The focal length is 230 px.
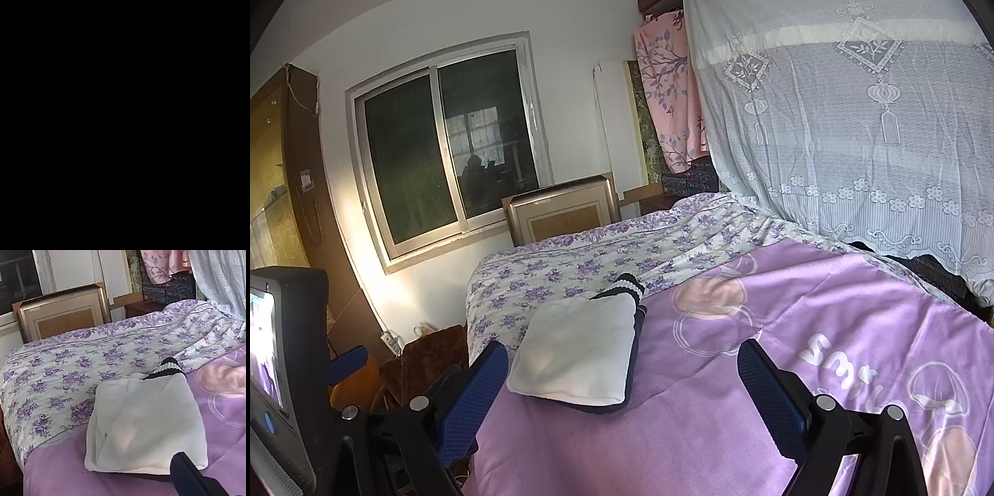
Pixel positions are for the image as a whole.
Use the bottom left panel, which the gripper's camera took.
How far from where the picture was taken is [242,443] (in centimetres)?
35.5

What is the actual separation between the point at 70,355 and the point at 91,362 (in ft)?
0.29

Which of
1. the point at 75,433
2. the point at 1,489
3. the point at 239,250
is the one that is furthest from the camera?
the point at 239,250

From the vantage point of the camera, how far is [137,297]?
1.73 metres

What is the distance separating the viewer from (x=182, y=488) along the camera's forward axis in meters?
0.09

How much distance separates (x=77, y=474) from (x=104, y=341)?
0.55 m

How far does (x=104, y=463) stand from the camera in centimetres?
29.5

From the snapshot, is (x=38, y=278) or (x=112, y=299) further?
(x=112, y=299)

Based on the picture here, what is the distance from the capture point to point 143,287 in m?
1.71

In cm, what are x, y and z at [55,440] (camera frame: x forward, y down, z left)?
(40.2, 12.9, 12.6)

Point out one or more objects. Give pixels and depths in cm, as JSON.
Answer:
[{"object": "floral quilt", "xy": [80, 368], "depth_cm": 64.7}, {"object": "folded white garment", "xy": [148, 425], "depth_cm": 32.4}]

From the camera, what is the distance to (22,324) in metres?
1.35

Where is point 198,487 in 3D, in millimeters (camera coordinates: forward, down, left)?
(81, 45, -34)

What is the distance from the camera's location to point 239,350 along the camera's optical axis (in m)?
0.67

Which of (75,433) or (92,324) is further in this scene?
(92,324)

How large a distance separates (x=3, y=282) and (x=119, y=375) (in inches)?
48.95

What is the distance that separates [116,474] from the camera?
1.075 ft

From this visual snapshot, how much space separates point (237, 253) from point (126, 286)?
3.425 feet
